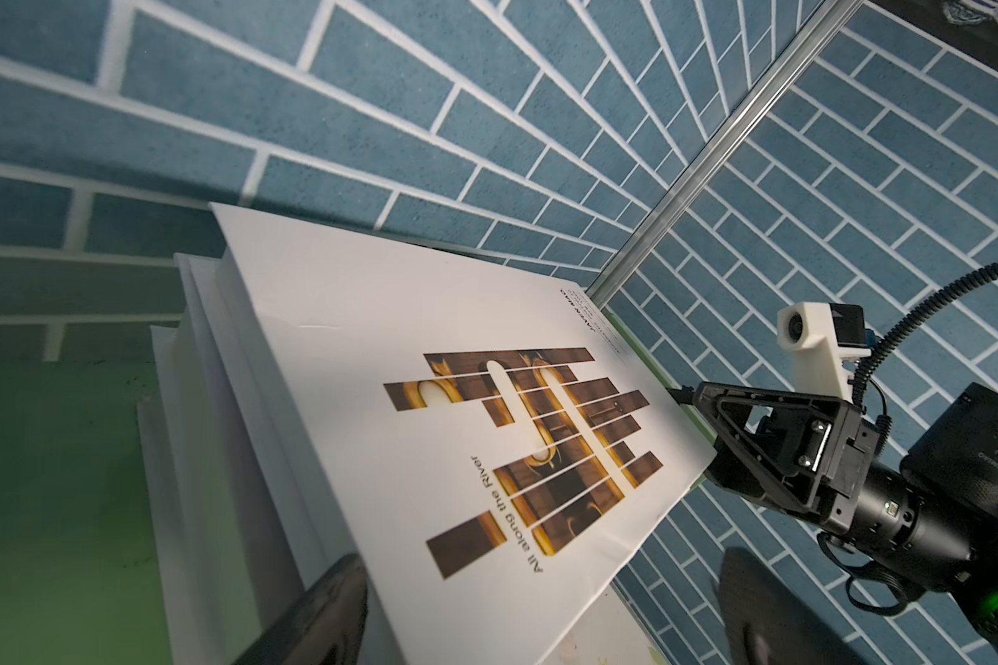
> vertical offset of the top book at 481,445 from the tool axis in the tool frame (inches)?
0.9 inches down
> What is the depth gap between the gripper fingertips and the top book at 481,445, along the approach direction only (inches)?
approx. 2.5 inches
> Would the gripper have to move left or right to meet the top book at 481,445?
left
